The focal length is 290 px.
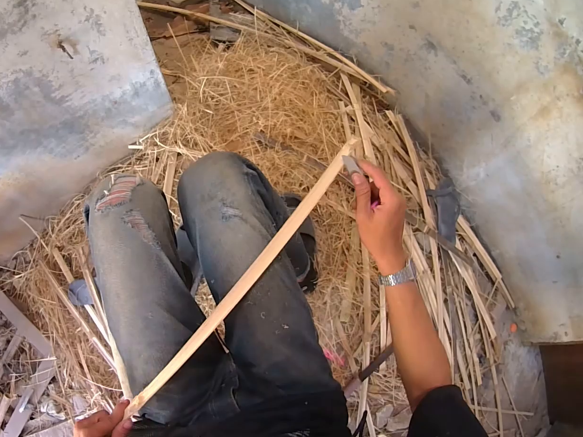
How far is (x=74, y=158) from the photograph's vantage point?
26.16 inches

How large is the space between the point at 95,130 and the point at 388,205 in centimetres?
74.7

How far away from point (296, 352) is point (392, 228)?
0.715 ft

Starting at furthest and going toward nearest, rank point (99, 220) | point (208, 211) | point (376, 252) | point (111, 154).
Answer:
1. point (111, 154)
2. point (376, 252)
3. point (208, 211)
4. point (99, 220)

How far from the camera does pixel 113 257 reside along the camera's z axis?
0.980 ft

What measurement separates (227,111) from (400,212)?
735 mm

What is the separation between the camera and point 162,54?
101.3 cm

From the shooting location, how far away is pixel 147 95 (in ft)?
2.259

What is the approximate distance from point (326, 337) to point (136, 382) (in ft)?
1.885

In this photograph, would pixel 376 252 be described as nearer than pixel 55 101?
Yes

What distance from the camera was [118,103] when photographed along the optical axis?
63.5 cm

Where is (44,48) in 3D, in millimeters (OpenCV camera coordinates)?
(-459, -354, 350)

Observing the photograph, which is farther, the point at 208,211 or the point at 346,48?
the point at 346,48

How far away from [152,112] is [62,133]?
28.0 centimetres

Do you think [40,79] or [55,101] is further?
[55,101]

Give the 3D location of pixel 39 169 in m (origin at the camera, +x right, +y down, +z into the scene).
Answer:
(-0.680, -0.143, 0.577)

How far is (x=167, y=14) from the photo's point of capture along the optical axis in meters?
1.075

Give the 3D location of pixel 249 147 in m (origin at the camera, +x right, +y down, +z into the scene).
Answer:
(-0.127, -0.225, 0.907)

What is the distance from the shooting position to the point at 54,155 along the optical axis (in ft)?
1.937

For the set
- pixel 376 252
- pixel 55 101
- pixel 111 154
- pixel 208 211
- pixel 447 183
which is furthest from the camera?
pixel 447 183

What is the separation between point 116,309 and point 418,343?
0.433 meters

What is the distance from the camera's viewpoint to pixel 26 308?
0.679m

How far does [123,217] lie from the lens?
29.9 cm
